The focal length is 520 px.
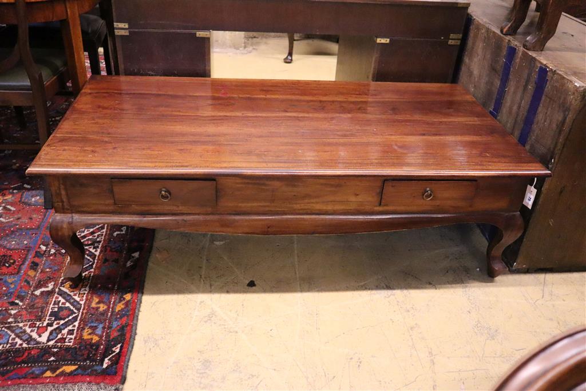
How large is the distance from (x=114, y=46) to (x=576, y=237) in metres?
1.84

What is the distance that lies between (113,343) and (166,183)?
1.54 ft

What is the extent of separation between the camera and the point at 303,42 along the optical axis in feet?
13.5

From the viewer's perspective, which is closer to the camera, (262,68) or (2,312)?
(2,312)

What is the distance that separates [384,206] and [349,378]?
19.5 inches

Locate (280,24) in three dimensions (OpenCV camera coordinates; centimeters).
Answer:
(-5, -67, 205)

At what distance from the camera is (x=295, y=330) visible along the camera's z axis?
1544 mm

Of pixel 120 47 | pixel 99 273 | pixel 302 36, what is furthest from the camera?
pixel 302 36

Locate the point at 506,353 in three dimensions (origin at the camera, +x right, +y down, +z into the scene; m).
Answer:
(0.62, 0.46, 1.51)

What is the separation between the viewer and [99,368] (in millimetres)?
1373

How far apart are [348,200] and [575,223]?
0.79 meters

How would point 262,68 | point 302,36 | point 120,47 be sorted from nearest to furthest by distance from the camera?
1. point 120,47
2. point 262,68
3. point 302,36

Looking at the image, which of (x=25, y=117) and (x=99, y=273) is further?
(x=25, y=117)

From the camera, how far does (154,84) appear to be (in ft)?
6.14

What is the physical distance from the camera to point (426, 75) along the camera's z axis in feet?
7.27

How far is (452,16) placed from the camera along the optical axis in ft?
6.86

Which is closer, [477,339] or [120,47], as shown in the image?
[477,339]

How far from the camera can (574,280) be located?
181cm

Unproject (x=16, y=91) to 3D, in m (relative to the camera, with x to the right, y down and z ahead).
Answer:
(-0.96, -0.36, 1.82)

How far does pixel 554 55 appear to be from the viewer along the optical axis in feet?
5.61

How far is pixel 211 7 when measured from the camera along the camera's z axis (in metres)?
1.98

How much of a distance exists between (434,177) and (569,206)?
53 cm

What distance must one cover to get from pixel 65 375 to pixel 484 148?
135 cm
